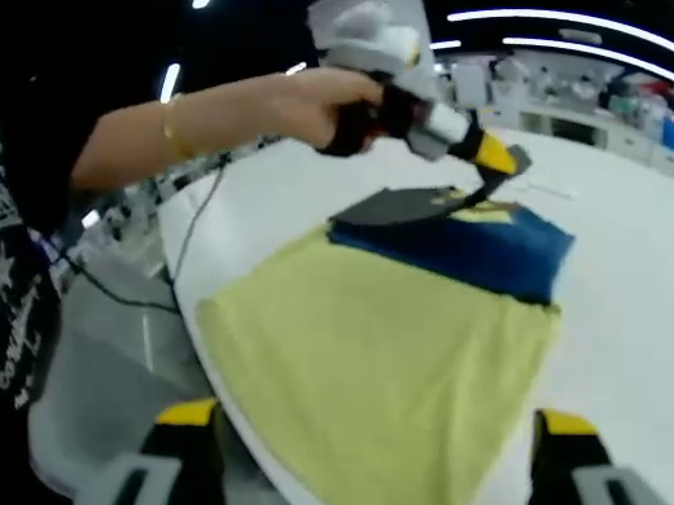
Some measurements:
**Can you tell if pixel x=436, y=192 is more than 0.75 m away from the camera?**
no

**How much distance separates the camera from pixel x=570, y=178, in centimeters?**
about 41 cm

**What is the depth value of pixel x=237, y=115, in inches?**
about 7 in

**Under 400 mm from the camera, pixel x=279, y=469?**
yes

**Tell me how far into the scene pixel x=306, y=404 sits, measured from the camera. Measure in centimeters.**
about 19 cm

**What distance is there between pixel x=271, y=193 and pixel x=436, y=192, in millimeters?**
about 426 mm

